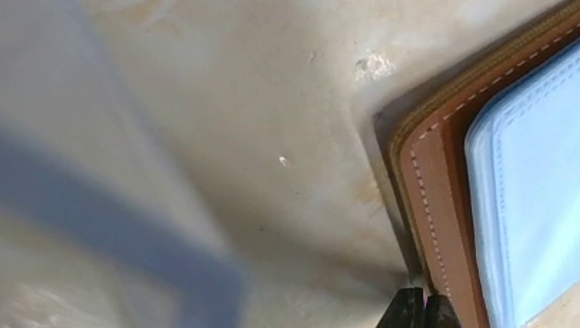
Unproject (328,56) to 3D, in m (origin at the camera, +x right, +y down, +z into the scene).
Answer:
(0.006, -0.016, 0.096)

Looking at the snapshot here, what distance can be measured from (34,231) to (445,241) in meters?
0.08

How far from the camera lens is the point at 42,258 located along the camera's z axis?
9.7 centimetres

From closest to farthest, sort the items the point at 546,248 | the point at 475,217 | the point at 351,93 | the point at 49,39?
the point at 49,39, the point at 351,93, the point at 475,217, the point at 546,248

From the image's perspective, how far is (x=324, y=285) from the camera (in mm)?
130

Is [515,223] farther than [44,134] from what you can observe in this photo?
Yes

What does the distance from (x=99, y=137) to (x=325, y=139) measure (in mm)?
35

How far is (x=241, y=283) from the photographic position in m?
0.12

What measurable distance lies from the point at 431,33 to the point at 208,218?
0.05 m

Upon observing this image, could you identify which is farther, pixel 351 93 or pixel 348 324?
pixel 348 324

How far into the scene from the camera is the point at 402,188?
11.6cm

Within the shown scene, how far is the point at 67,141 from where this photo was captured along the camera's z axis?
0.09 meters

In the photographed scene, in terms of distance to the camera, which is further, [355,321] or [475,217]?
[355,321]

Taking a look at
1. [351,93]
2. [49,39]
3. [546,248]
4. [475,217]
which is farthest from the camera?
[546,248]

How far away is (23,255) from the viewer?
9.5 cm

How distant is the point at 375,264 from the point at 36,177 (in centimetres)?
7.1

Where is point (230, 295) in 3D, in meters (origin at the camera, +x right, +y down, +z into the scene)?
(-0.011, 0.025, 0.119)

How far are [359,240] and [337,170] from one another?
0.073ft

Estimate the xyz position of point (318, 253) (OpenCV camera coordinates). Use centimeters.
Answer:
(0.6, 1.8, 12.3)

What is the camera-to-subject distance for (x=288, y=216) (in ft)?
0.37

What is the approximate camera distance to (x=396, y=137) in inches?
4.38

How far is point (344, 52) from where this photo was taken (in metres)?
0.10
